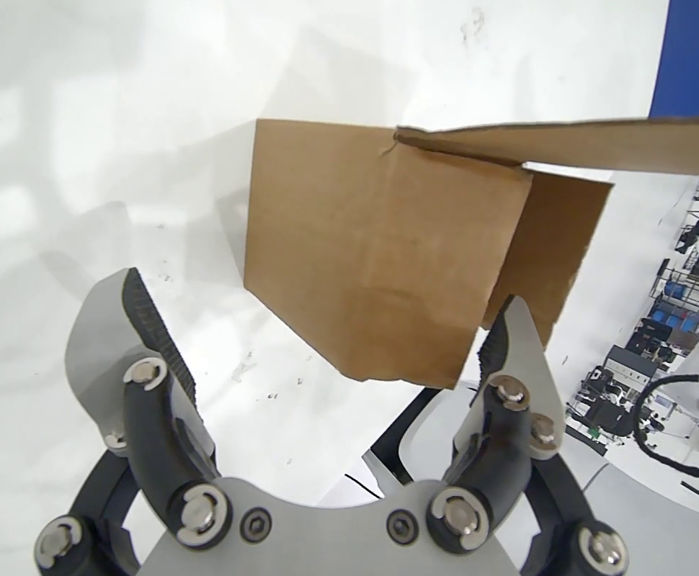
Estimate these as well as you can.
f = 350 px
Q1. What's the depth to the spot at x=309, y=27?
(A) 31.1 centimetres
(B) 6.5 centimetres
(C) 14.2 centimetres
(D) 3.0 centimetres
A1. C

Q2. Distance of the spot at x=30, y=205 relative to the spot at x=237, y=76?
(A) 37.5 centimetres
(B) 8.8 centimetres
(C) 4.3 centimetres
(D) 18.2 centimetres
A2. B

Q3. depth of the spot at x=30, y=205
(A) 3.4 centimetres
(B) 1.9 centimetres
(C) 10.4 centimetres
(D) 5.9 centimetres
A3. C

